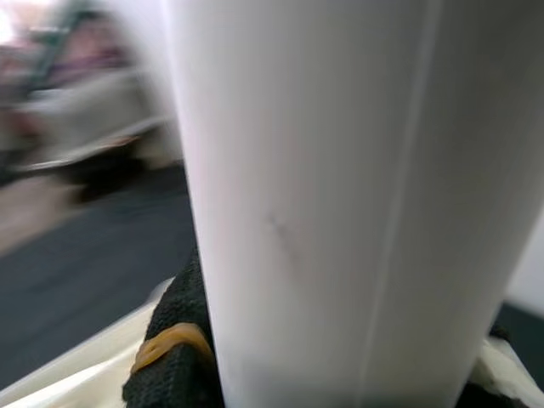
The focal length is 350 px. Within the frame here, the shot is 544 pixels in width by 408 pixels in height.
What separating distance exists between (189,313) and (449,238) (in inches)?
1.93

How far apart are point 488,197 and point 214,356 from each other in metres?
0.06

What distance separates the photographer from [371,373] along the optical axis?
62 millimetres

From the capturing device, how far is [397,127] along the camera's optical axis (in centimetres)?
4.3

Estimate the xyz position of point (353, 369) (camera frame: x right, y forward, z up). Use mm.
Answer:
(15, 61, -31)

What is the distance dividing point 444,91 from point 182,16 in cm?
3.5

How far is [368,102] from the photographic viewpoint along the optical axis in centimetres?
4.2

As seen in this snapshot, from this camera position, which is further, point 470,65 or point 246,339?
point 246,339

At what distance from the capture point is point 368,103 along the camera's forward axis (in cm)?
4.2

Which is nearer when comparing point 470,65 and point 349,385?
point 470,65

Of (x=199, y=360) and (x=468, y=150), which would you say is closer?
(x=468, y=150)

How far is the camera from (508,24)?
1.48 inches

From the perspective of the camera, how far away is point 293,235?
0.05 meters

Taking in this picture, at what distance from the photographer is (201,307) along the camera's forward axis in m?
0.07

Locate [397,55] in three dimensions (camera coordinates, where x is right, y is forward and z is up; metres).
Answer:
(0.015, 0.040, 0.017)

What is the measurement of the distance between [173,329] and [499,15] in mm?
69

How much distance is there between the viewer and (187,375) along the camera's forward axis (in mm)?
63

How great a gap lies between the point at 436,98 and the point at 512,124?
0.01 m

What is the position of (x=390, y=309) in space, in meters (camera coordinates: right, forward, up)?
(0.019, 0.055, -0.018)

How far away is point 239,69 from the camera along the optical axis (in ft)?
0.15

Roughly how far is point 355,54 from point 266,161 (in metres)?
0.02
